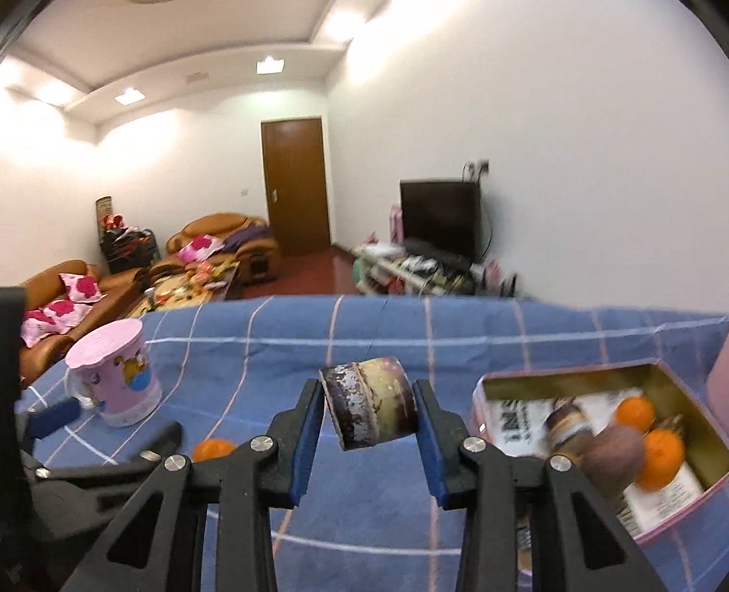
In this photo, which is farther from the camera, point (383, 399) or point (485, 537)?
point (383, 399)

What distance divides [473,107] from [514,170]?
1.580 feet

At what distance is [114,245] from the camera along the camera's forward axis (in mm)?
2735

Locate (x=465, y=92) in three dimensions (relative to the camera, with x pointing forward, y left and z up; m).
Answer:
(1.367, -0.589, 1.212)

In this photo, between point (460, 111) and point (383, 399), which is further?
point (460, 111)

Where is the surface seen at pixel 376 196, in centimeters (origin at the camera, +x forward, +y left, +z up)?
(282.7, -12.1, 99.0)

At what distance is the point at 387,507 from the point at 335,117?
13.861 ft

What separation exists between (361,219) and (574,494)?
342.2cm

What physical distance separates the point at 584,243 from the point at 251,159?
158.75 inches

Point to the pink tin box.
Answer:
(696, 500)

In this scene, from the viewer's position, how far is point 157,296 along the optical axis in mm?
1584

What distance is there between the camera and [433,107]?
1.69 meters

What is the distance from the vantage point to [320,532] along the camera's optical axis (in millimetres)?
131

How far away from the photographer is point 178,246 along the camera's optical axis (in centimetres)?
315.3

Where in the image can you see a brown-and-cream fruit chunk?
(371, 401)

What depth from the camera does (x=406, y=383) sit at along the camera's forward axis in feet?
0.32

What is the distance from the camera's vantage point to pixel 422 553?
0.372 ft

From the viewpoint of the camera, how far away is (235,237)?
10.616 feet

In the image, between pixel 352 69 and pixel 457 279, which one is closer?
pixel 457 279
